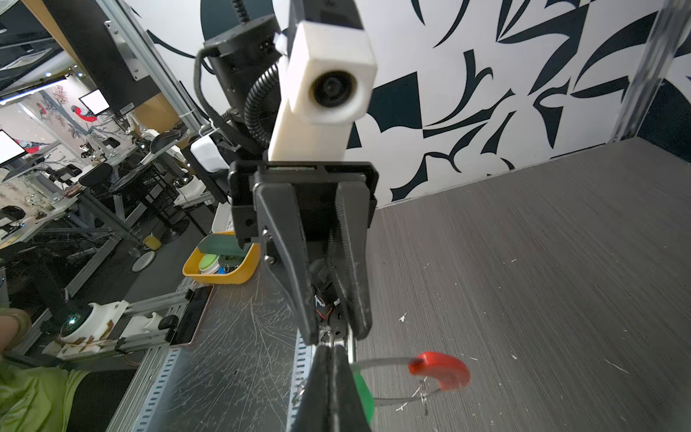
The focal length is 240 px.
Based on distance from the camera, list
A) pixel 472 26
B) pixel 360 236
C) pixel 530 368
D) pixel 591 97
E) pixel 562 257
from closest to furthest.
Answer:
pixel 360 236 → pixel 530 368 → pixel 562 257 → pixel 472 26 → pixel 591 97

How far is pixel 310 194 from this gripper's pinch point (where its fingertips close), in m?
0.088

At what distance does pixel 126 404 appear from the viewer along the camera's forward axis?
57.0 cm

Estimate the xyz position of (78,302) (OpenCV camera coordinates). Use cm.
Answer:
(-76.8, 24.0, 74.0)

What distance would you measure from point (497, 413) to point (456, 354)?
3.26 inches

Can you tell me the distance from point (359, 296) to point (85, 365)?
1.050 metres

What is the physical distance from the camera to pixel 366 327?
0.115m

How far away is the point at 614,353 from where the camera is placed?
345 mm

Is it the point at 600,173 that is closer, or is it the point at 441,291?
the point at 441,291

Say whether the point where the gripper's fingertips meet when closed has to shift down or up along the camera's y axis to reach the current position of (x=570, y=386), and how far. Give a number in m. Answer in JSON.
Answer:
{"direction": "down", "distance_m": 0.169}

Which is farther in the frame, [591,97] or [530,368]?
[591,97]

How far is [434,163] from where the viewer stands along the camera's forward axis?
0.704 meters

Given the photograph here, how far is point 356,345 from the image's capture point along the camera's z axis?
0.452 meters

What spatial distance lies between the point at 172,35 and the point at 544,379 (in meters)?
0.894

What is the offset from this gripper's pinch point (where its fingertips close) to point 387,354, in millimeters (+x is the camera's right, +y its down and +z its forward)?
(108, 186, 354)

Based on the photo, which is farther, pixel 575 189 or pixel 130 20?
pixel 575 189

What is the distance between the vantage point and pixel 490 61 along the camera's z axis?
0.538 meters

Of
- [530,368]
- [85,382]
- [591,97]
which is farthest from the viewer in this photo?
[85,382]

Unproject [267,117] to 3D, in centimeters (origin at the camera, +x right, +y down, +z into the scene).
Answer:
(-5.0, -7.5, 19.4)

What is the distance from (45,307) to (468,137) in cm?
128.9

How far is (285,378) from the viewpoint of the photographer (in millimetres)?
481

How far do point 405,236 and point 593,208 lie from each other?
0.372m

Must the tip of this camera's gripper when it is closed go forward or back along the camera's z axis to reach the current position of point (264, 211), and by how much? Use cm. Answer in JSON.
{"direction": "forward", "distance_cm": 3.9}

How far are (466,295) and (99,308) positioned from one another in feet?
3.333

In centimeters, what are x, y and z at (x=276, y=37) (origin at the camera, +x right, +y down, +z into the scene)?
(-3.8, -12.2, 17.3)

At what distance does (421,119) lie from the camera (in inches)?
24.54

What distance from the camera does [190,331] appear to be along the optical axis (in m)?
0.647
